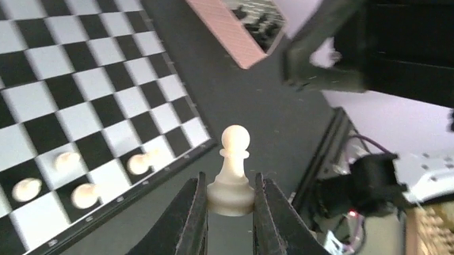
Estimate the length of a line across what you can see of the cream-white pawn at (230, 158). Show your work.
Actual size: about 2.4 cm
Edges: (230, 127), (230, 215)
Size in the image = 215 - 127 = 88 px
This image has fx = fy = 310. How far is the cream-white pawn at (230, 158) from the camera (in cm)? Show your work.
Distance from the camera = focal length * actual size / size in the image = 310 * 2.4 / 88 = 8.5 cm
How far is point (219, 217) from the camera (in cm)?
38.3
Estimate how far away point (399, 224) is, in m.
0.75
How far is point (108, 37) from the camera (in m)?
0.36
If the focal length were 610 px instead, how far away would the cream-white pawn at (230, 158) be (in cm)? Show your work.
Distance from the camera = focal length * actual size / size in the image = 610 * 2.4 / 88 = 16.6 cm
